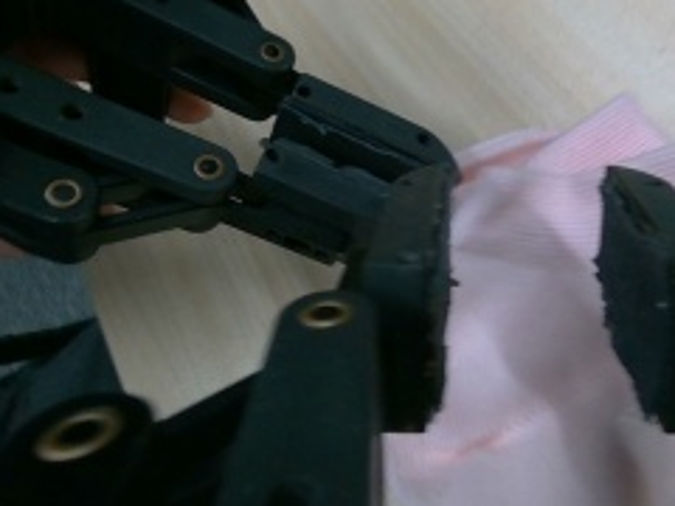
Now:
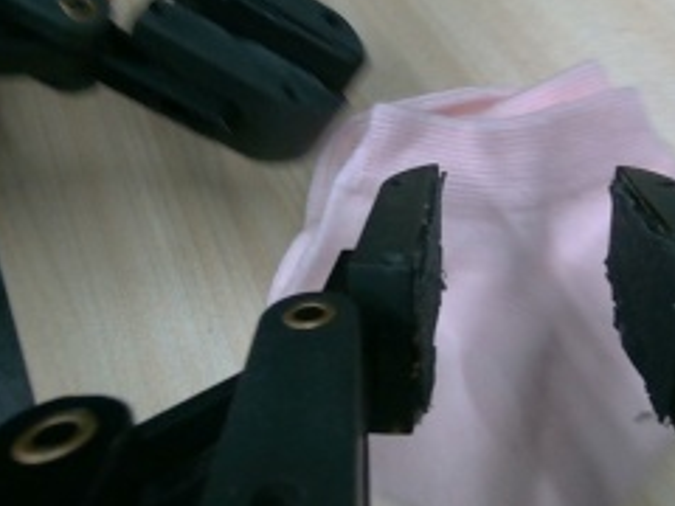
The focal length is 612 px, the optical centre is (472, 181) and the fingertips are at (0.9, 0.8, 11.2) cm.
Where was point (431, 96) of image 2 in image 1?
[485, 145]
